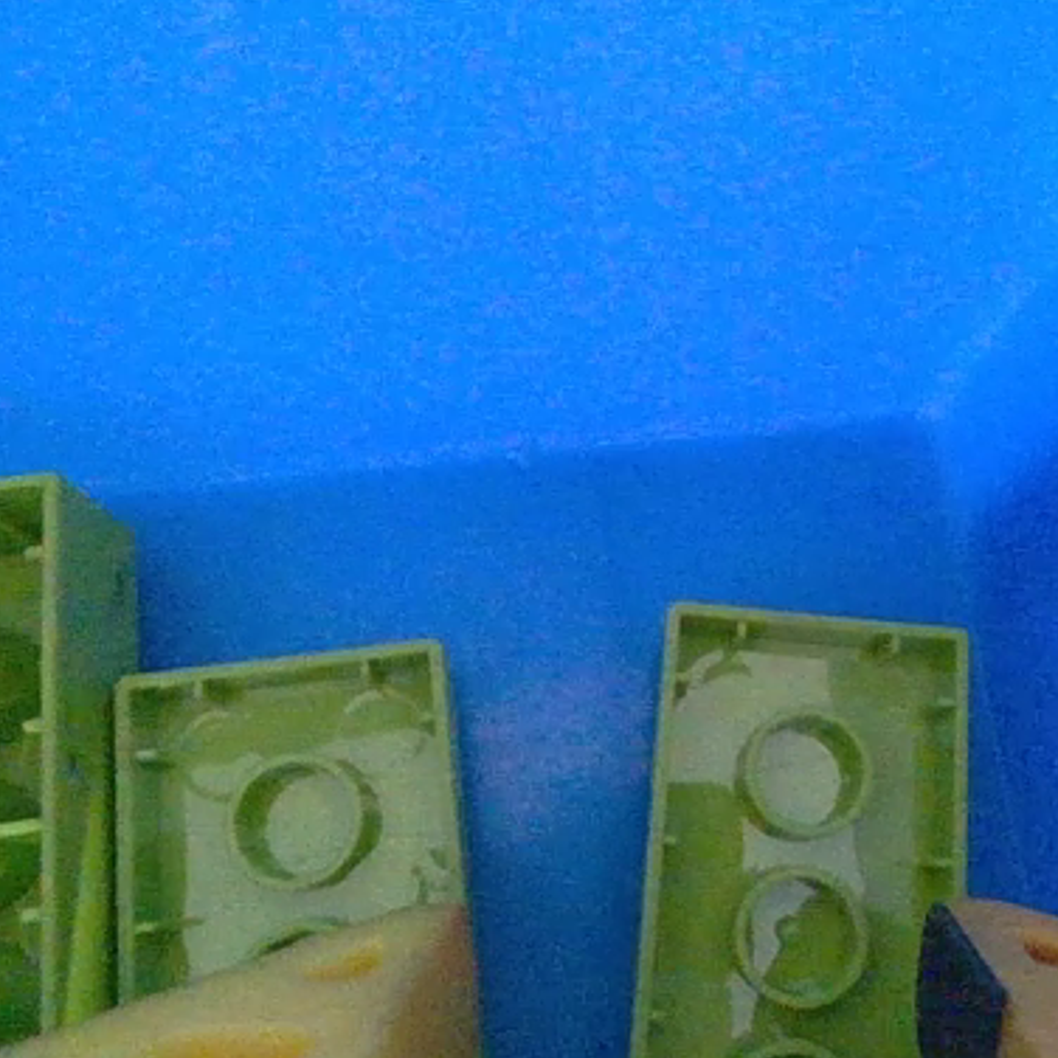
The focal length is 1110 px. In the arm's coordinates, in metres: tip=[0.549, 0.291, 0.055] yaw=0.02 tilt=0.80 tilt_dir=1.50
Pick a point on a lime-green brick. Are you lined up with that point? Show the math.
Lime-green brick: pixel (797, 938)
Going straight down, the gripper lands at: (681, 958)
Gap right in the picture ≈ 0.013 m
Gap up in the picture ≈ 0.002 m
Picture right, in the arm's axes = (cos(yaw), sin(yaw)) = (cos(0.02), sin(0.02)) = (1.000, 0.020)
Picture up, in the arm's axes = (-sin(yaw), cos(yaw)) = (-0.020, 1.000)
Move = gap right · picture right + gap up · picture up = 0.013 · (1.000, 0.020) + 0.002 · (-0.020, 1.000) = (0.013, 0.002) m
Goal = tip + move = (0.549, 0.291) + (0.013, 0.002) = (0.562, 0.293) m
Length of the move = √(0.013² + 0.002²) = 0.013 m
Lined up (within 0.02 m)? 0.013 < 0.02, so yes
